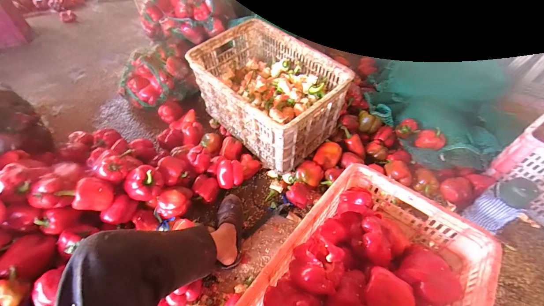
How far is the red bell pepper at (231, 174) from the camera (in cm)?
90.6
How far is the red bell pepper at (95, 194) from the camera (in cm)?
69.2
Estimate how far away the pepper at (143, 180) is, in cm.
75.9
